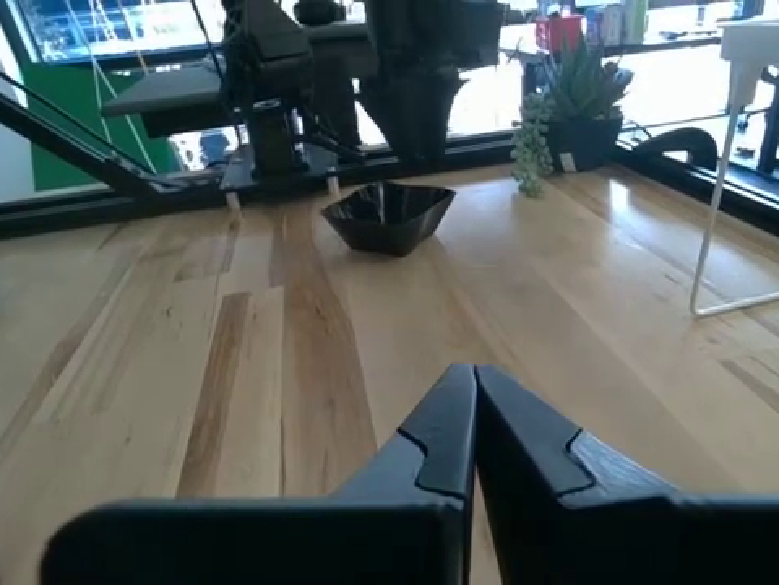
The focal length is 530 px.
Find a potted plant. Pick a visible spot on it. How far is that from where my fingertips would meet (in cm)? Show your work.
Where the fingertips would meet: at (478, 381), depth ≈ 10.9 cm
Potted plant: at (565, 138), depth ≈ 54.6 cm
Forward = object depth - fingertip depth = 54.6 - 10.9 = 43.7 cm
Right of the fingertips ≈ 13.4 cm
Down from the fingertips ≈ -17.8 cm
Total distance = √(forward² + right² + down²) = √(43.7² + 13.4² + (-17.8)²) = 49.1 cm
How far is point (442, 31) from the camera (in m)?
0.376
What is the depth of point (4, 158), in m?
2.653
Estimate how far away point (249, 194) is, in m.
0.567
